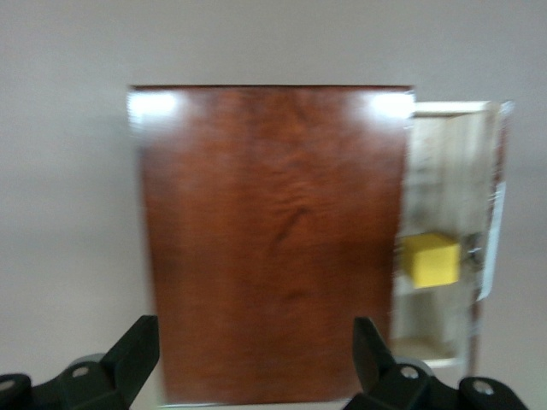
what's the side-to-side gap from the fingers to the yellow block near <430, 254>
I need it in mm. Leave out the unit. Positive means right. 185
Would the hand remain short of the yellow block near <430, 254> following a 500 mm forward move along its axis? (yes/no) no
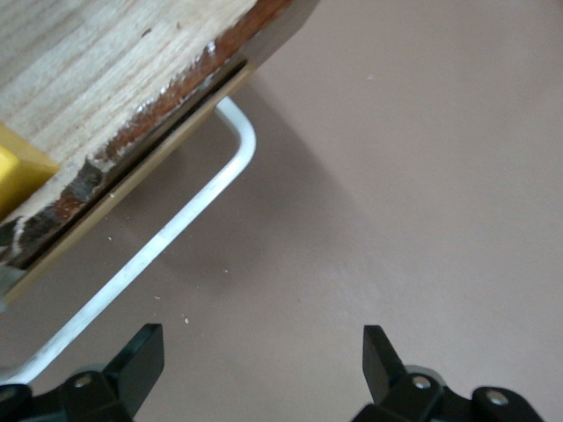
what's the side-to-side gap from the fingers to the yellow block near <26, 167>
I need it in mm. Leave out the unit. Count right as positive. -84
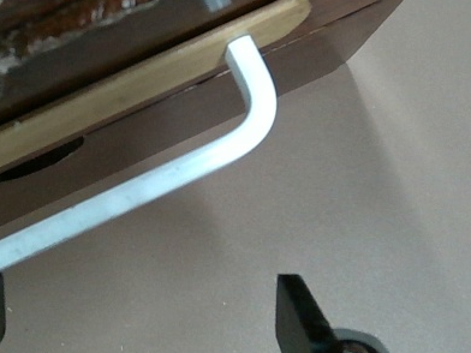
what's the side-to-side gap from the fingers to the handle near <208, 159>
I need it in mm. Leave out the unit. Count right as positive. 21
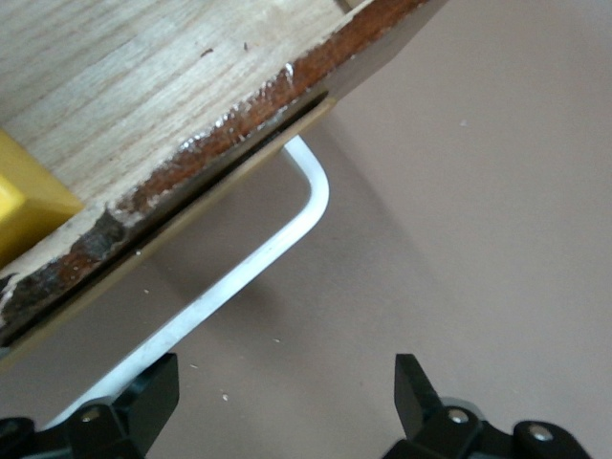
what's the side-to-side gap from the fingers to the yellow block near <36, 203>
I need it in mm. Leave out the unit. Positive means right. -70
